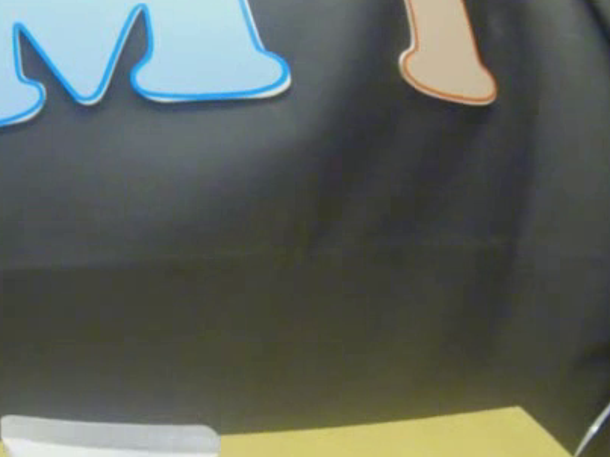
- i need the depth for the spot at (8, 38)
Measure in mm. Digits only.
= 419
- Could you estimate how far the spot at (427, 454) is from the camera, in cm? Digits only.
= 43
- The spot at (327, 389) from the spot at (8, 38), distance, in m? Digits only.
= 0.55
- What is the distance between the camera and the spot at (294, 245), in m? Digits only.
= 0.50
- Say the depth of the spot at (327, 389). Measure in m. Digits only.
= 0.52
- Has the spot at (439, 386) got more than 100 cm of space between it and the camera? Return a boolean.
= false
